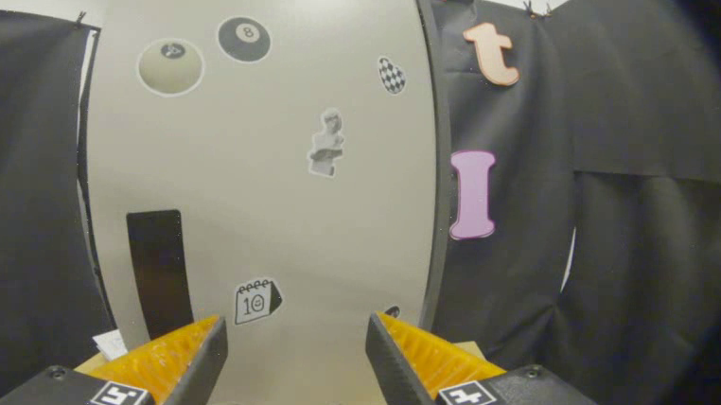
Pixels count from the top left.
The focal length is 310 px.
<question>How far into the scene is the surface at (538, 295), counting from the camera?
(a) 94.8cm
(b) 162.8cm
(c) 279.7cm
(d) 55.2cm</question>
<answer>a</answer>
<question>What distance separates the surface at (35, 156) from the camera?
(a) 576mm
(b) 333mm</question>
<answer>a</answer>
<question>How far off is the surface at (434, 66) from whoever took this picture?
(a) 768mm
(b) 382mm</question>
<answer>b</answer>
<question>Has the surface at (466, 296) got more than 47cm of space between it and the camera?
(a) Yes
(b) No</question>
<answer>a</answer>
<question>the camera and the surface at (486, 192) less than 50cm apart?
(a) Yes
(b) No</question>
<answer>b</answer>
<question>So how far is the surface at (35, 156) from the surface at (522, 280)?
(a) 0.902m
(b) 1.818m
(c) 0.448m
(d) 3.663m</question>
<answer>b</answer>
